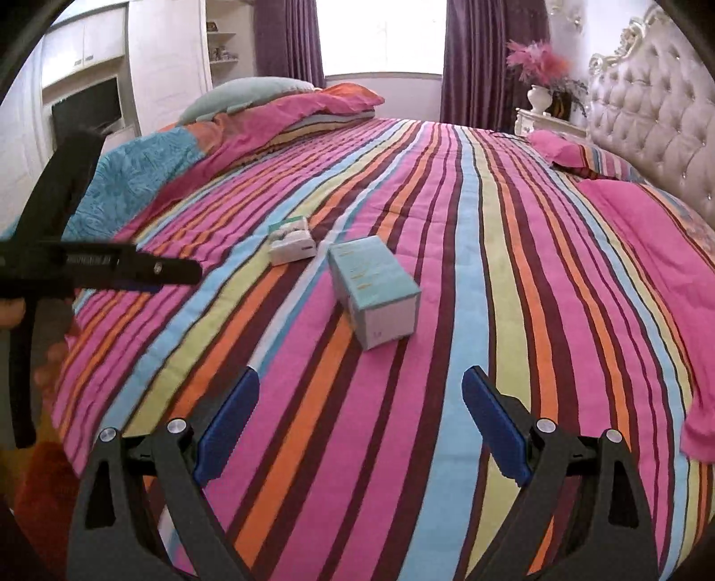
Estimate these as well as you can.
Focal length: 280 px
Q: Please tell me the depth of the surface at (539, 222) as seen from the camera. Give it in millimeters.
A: ~361 millimeters.
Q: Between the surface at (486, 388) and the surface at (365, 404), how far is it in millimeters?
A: ~105 millimeters.
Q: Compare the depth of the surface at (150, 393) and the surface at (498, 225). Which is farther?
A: The surface at (498, 225).
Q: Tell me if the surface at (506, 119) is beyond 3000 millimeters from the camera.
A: No.
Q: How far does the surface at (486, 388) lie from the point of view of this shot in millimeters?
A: ~93 millimeters.
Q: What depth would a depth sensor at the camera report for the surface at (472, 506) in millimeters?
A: ~119 millimeters.
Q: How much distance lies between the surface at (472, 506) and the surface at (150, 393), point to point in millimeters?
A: ~266 millimeters.
